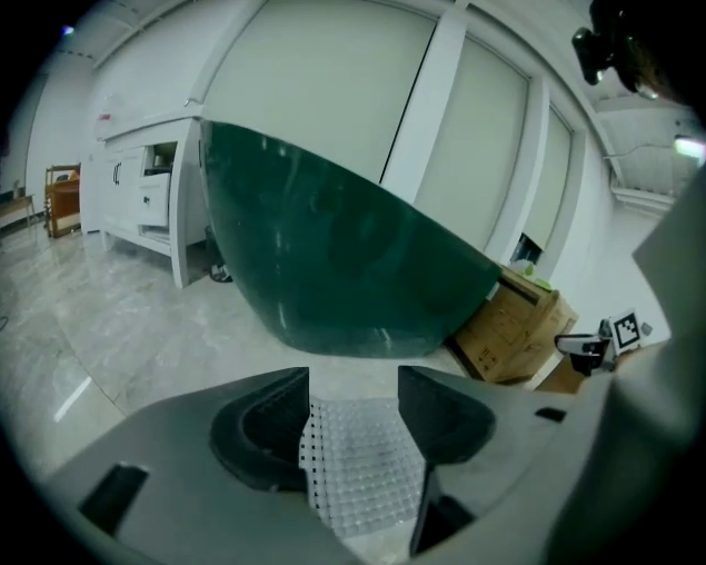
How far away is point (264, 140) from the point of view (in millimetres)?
220

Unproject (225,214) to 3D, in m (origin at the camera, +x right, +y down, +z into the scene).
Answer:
(-0.273, -0.146, 0.294)

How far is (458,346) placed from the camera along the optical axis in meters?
0.795

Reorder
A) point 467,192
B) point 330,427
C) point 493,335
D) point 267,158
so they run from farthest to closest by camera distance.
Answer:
1. point 467,192
2. point 493,335
3. point 330,427
4. point 267,158

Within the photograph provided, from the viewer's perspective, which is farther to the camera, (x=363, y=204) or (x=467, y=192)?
(x=467, y=192)

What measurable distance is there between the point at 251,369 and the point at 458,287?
27.42 inches

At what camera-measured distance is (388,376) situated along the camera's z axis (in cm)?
59.3

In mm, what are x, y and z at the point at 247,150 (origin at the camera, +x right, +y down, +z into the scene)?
(-189, -236, 225)

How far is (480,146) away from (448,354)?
1.478 metres

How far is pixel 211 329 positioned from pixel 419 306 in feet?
2.428

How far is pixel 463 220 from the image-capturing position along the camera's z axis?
1.101 m

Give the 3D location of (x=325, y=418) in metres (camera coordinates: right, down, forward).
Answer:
(-0.077, 0.375, 0.384)

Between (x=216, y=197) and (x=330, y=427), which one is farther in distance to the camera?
(x=330, y=427)

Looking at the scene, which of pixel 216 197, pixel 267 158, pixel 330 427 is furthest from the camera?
pixel 330 427

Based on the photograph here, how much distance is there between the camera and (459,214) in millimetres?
1082

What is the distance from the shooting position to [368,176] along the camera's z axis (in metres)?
0.982

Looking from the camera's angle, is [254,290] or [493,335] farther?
[493,335]

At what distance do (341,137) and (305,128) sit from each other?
0.253 meters

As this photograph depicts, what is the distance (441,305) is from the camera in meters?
0.502

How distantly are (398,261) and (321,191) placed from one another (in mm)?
222

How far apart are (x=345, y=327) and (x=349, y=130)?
1.168m

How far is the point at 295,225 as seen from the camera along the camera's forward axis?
0.303 m

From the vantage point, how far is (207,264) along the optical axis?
84.2 cm
